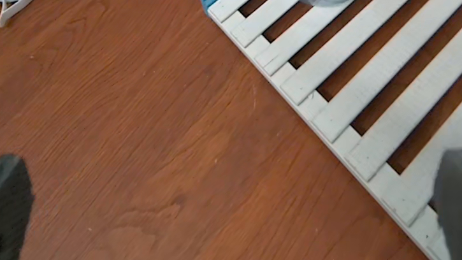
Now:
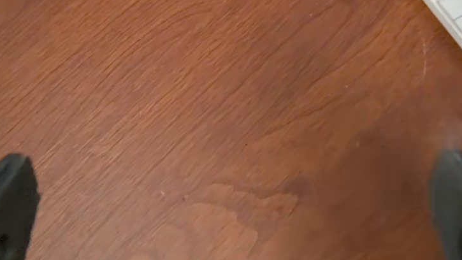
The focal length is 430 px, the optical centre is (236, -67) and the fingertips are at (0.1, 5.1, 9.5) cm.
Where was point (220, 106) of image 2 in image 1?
[127, 160]
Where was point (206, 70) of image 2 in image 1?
[116, 139]
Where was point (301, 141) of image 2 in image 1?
[181, 168]
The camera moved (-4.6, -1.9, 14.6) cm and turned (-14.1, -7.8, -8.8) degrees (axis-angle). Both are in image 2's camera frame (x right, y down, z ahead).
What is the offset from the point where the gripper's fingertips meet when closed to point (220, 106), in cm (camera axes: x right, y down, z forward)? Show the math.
Match in image 1: (127, 160)
Lens distortion: small, but non-square pixels can throw off triangulation
Depth ~ 22.8 cm
Right of the camera ~ -0.9 cm
Down from the camera ~ 8.6 cm
Offset = (right, down, depth) - fingertips = (-0.9, 8.6, 22.8) - (0.1, 5.1, 9.5) = (-1.0, 3.5, 13.3) cm
Between the fingers? no
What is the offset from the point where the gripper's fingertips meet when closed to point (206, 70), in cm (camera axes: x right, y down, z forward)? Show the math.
Match in image 1: (116, 139)
Lens distortion: small, but non-square pixels can throw off triangulation
Depth ~ 23.9 cm
Right of the camera ~ -1.7 cm
Down from the camera ~ 7.1 cm
Offset = (right, down, depth) - fingertips = (-1.7, 7.1, 23.9) - (0.1, 5.1, 9.5) = (-1.8, 2.0, 14.4) cm
Between the fingers? no
